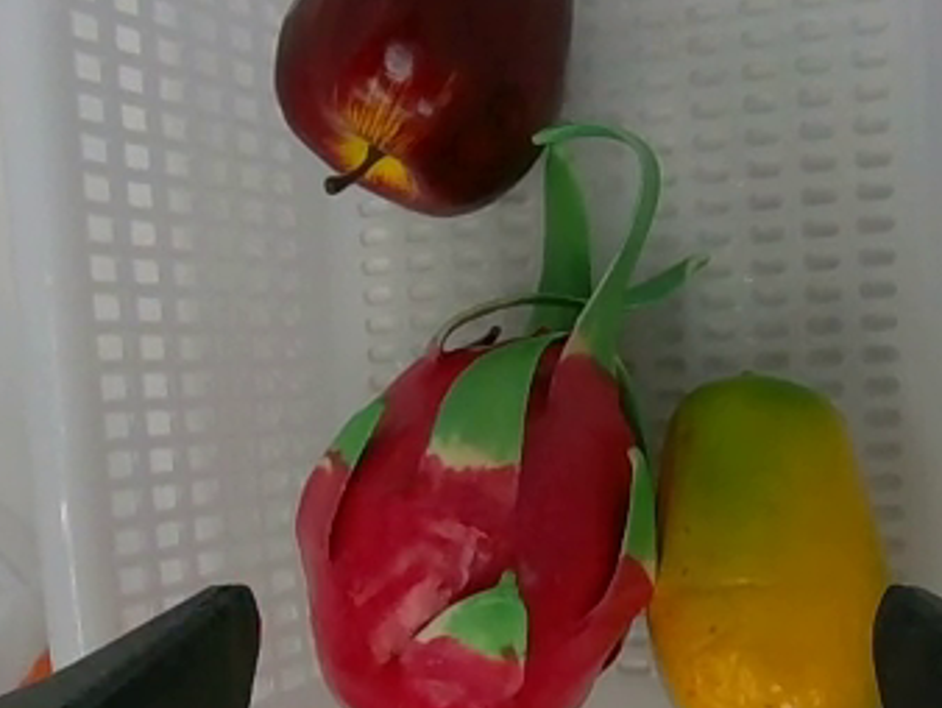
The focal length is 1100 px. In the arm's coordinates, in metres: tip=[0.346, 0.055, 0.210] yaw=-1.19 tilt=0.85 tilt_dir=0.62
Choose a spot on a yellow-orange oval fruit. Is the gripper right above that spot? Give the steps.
Yellow-orange oval fruit: pixel (770, 583)
Where the gripper would land: (705, 523)
Offset right in the image: about 0.017 m
Offset up in the image: about -0.015 m
Image right, in the arm's axes = (cos(yaw), sin(yaw)) = (cos(-1.19), sin(-1.19)) = (0.372, -0.928)
Image up, in the arm's axes = (-sin(yaw), cos(yaw)) = (0.928, 0.372)
Move = offset right * image right + offset up * image up = 0.017 * (0.372, -0.928) + (-0.015) * (0.928, 0.372) = (-0.008, -0.021) m
Target = tip + move = (0.346, 0.055) + (-0.008, -0.021) = (0.338, 0.034) m
Distance to move = sqrt((-0.008)^2 + (-0.021)^2) = 0.022 m
Lined up (within 0.02 m)? 0.022 >= 0.02, so no
